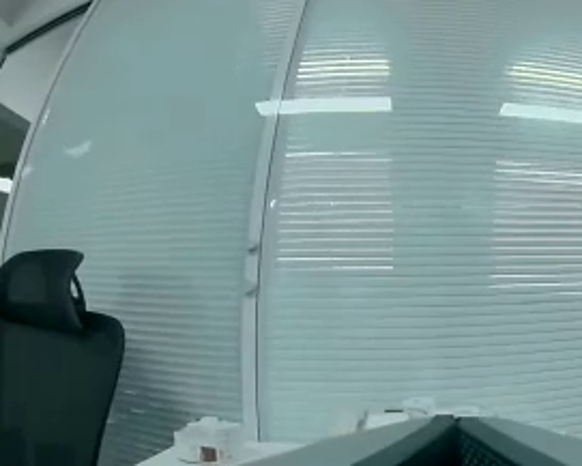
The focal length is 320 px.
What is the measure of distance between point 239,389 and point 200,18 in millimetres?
1140

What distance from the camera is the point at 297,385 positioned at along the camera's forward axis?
688 mm

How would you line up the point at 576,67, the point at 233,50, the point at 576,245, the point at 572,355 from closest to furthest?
the point at 572,355 < the point at 576,245 < the point at 576,67 < the point at 233,50

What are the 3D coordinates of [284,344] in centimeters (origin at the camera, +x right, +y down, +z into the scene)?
(-2.4, 24.0, 71.9)

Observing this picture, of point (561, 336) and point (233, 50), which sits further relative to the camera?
point (233, 50)

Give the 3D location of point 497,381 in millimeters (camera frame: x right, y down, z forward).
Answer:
(398, 313, 528)

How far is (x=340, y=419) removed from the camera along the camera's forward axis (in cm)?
63.4

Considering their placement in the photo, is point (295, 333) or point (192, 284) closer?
point (295, 333)

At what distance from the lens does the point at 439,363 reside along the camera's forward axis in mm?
585

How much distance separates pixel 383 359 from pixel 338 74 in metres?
0.730

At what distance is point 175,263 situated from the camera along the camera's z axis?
0.861 meters

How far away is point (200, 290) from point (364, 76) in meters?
0.668

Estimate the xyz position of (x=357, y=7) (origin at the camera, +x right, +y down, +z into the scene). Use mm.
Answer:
(142, -693, 911)

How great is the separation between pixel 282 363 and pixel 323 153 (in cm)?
49.2

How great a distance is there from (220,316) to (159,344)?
188 millimetres

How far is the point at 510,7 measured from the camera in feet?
2.453

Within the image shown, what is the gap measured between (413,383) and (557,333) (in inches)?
13.29

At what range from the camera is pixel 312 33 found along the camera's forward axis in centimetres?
92.5

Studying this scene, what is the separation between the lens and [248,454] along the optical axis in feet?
1.875

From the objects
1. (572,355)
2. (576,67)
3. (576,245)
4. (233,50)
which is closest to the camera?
(572,355)

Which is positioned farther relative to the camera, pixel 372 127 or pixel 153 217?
pixel 153 217

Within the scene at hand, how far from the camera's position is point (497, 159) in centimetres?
64.4

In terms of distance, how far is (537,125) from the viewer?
625 millimetres
